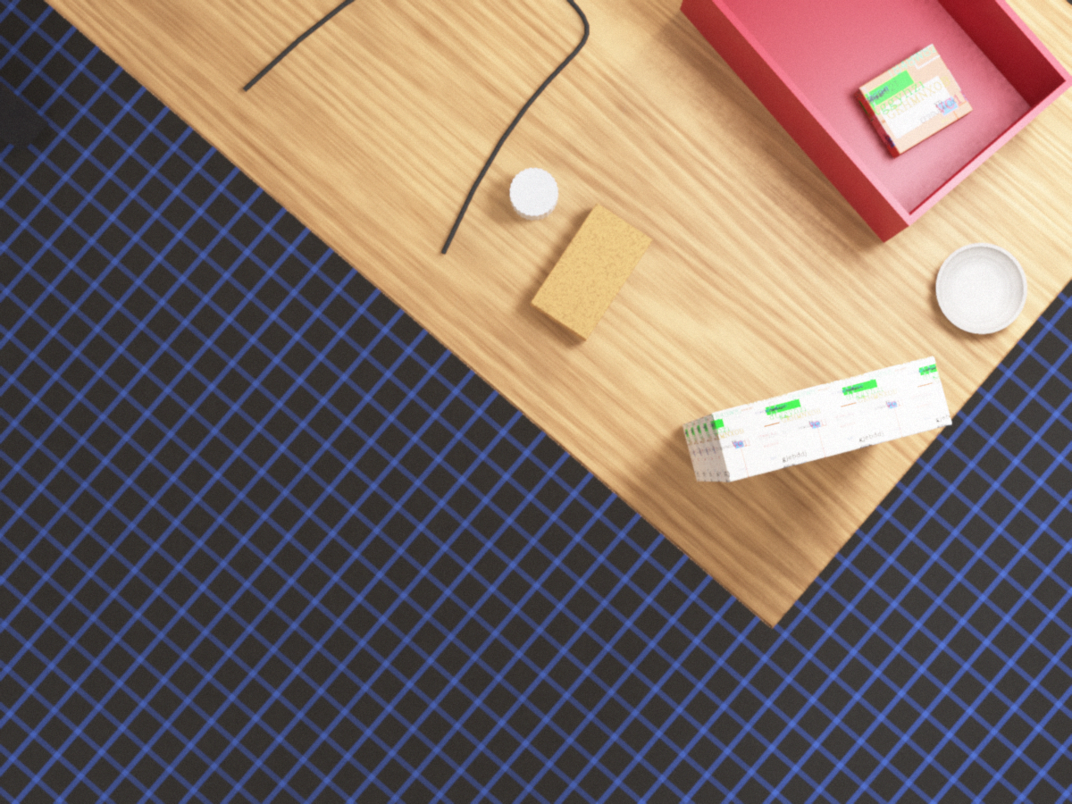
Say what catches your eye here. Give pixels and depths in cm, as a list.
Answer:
- bowl [981,288]: 173.8 cm
- box [817,422]: 144.1 cm

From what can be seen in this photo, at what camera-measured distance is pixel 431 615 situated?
102.10 inches

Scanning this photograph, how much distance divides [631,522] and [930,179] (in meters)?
0.97

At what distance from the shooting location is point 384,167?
68.78 inches

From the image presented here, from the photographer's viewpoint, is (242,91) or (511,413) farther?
(511,413)

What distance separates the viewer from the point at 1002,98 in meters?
1.75

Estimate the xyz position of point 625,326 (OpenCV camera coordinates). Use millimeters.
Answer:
(86, -73, 1741)

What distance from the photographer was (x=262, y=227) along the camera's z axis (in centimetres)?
261.7

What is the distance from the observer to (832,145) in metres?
1.65

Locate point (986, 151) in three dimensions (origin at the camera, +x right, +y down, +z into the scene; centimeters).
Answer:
(40.5, -22.5, 162.7)

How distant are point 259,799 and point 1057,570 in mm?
1187

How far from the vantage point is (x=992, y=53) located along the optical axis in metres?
1.73

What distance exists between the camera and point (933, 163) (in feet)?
5.72

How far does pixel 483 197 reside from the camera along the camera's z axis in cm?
174.6

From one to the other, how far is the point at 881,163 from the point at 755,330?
0.20m

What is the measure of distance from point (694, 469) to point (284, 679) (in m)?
1.05

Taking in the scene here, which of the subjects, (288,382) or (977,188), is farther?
(288,382)

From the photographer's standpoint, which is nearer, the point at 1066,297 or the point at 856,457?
the point at 856,457
